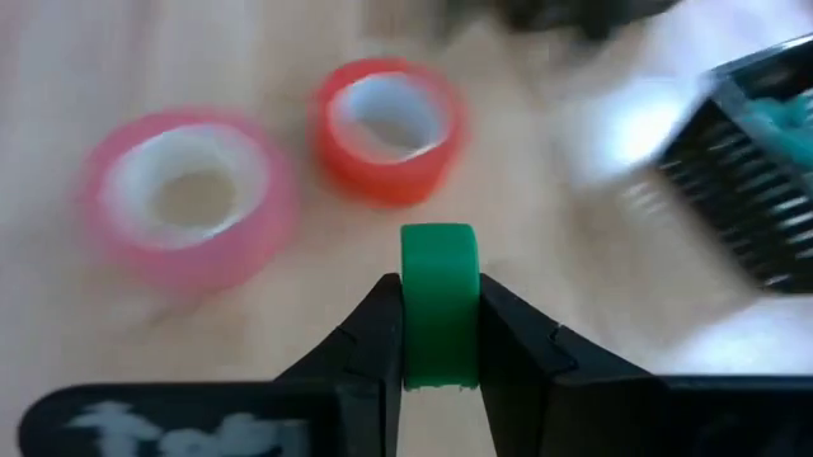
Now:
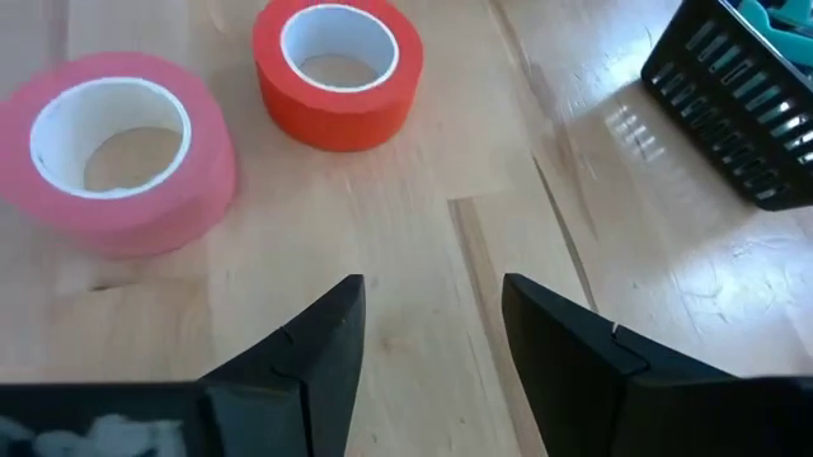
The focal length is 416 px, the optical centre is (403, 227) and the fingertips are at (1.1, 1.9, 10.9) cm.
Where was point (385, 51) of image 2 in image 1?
[432, 123]
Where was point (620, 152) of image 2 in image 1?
[635, 227]
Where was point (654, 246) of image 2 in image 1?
[668, 319]
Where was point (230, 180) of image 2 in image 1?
[282, 227]
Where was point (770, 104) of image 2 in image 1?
[775, 201]
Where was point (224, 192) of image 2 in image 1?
[276, 237]
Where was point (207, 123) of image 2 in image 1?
[267, 177]
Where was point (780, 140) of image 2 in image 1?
[783, 234]
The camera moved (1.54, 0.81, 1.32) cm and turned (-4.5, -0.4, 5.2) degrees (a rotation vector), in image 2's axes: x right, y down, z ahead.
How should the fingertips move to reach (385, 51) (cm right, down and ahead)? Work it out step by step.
Same point in image 1: (432, 123)
Lens distortion: small
With the camera's turn undone = (432, 123) rotated by (4.5, 0.4, -5.2) degrees = (424, 85)
Disparity in x = 424 - 385 = 39 px
Pixels from centre = 424 - 403 = 21 px
Depth = (focal length × move right - pixels from centre × move ahead) / disparity = (416 × 1.54 - 21 × 1.32) / 39 = (640.64 - 27.72) / 39 = 612.92 / 39 = 15.7 cm
Right of the camera = (x - centre x) × depth / focal length = (385 - 403) × 15.7 / 416 = -0.7 cm
Down from the camera = (y - centre y) × depth / focal length = (51 - 227) × 15.7 / 416 = -6.6 cm
From the fingertips = (right, down, depth) - fingertips = (-0.7, -6.6, 15.7) - (1.1, 1.9, 10.9) = (-1.8, -8.5, 4.8) cm
Would closing now pinch that exact spot? no
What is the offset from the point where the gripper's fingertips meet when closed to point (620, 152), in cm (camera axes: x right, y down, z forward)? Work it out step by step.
Same point in image 1: (635, 227)
Lens distortion: small
With the camera's turn undone = (635, 227) rotated by (4.5, 0.4, -5.2) degrees = (638, 173)
Disparity in y = 173 - 152 = 21 px
Pixels from centre = 173 - 227 = -54 px
Depth = (focal length × move down - pixels from centre × move ahead) / disparity = (416 × 0.81 - (-54) × 1.32) / 21 = (336.96 - (-71.28)) / 21 = 408.24 / 21 = 19.4 cm
Right of the camera = (x - centre x) × depth / focal length = (620 - 403) × 19.4 / 416 = 10.1 cm
Down from the camera = (y - centre y) × depth / focal length = (152 - 227) × 19.4 / 416 = -3.5 cm
From the fingertips = (right, down, depth) - fingertips = (10.1, -3.5, 19.4) - (1.1, 1.9, 10.9) = (9.0, -5.4, 8.5) cm
Would closing now pinch that exact spot? no
